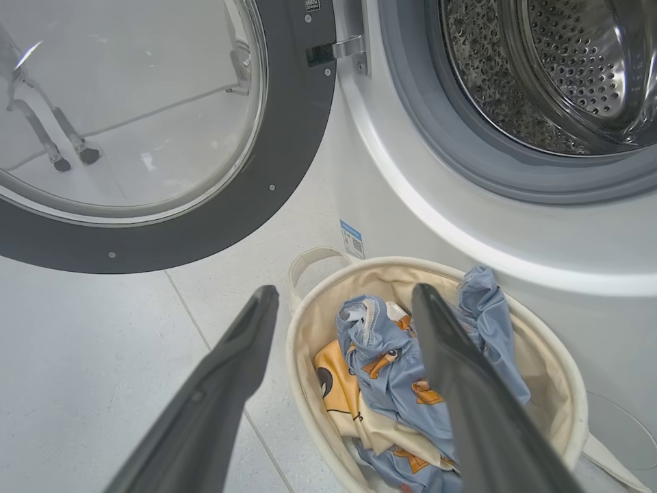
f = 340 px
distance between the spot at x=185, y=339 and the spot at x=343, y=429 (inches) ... 18.0
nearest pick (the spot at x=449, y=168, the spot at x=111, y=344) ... spot at x=449, y=168
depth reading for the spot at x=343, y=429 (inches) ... 13.3
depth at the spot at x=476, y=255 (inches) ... 15.4
